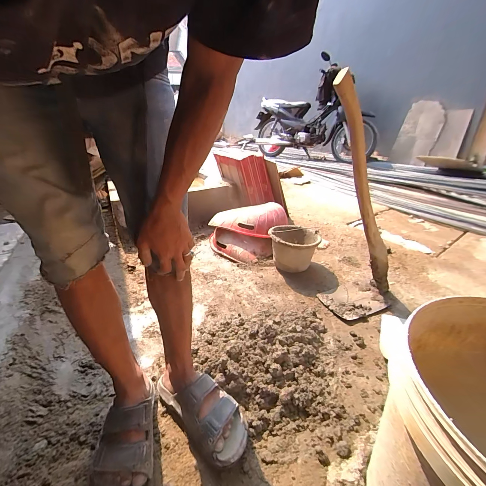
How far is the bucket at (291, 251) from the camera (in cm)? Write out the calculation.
Edges: (271, 240), (321, 240)
True size ~ 22.8 cm
Size in pixels = 321 - 271 = 50 px
Focal length ~ 250 px
Distance = focal length * true size / size in pixels = 250 * 22.8 / 50 = 114.0 cm
